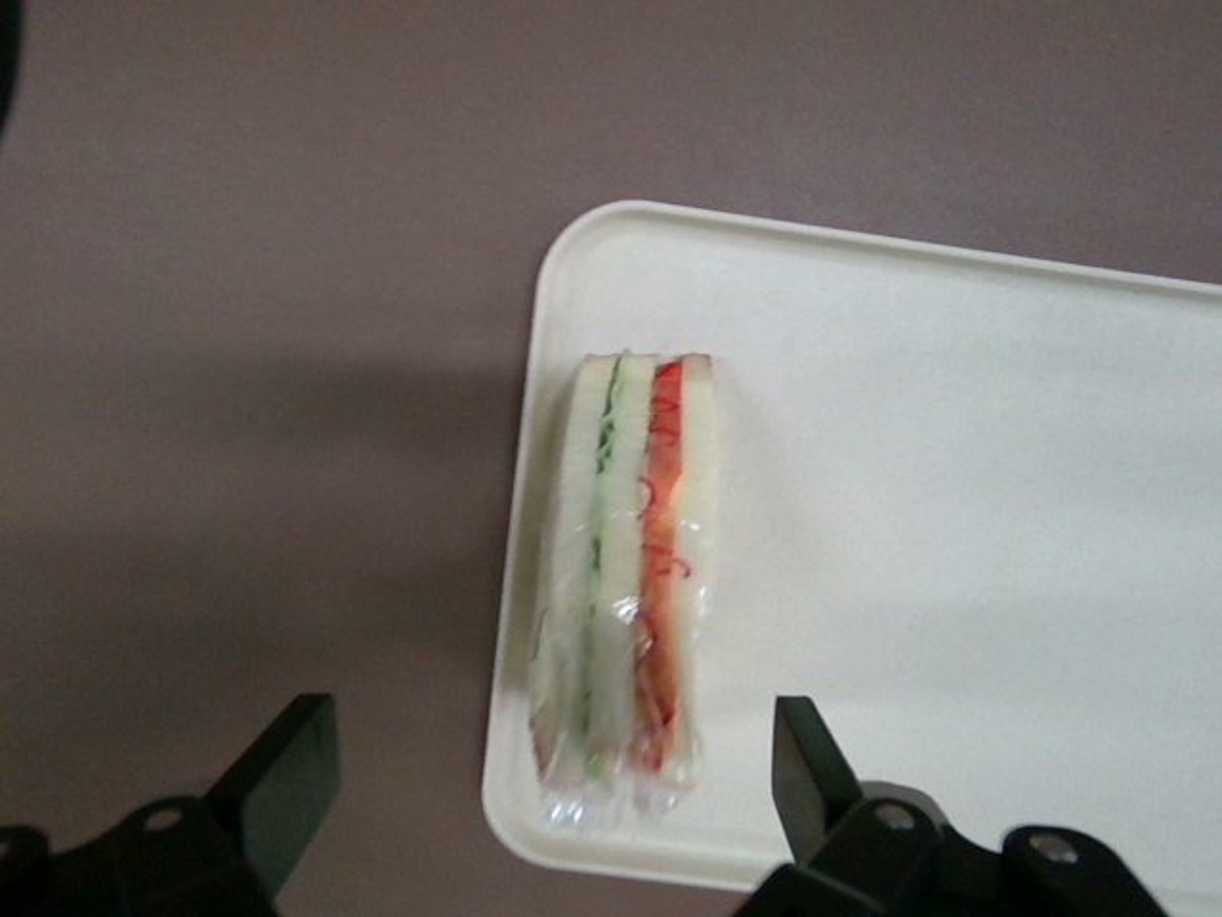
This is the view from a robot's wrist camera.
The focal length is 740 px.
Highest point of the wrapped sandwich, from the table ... 10.3 centimeters
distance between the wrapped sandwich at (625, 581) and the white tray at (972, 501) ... 15.2 centimeters
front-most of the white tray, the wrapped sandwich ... the wrapped sandwich
